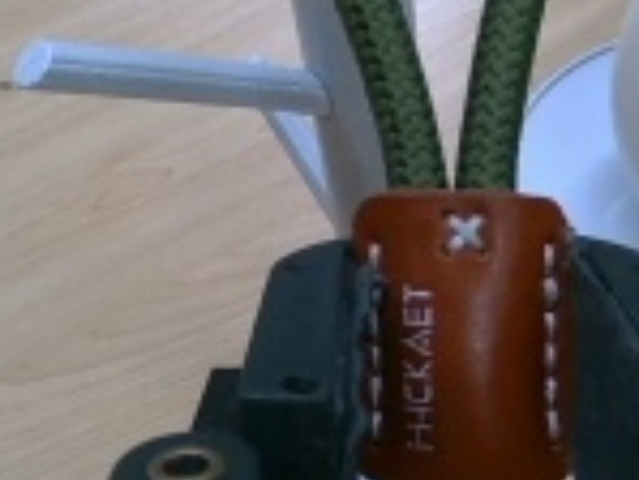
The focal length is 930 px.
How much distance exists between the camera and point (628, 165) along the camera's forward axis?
0.259 meters

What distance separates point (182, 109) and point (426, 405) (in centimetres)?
29.3

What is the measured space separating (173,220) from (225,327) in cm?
5.3

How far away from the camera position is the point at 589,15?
38.4cm

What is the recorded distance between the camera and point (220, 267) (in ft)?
1.042

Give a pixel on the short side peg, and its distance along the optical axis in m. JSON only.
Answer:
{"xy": [169, 79], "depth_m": 0.149}

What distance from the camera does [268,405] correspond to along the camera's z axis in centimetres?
7.6

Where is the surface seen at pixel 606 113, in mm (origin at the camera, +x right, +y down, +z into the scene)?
(102, -45, 325)

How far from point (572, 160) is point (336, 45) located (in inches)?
6.74

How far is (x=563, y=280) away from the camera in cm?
10.3

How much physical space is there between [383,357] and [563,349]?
0.79 inches

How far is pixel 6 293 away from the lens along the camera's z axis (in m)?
0.321

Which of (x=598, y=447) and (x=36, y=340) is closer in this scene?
(x=598, y=447)

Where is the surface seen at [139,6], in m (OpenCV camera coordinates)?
(-0.079, -0.104, 0.422)

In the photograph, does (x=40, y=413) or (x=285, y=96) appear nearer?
(x=285, y=96)

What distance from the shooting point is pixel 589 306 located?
0.095m

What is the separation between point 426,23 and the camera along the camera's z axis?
0.391 meters

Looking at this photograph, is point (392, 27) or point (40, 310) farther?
point (40, 310)
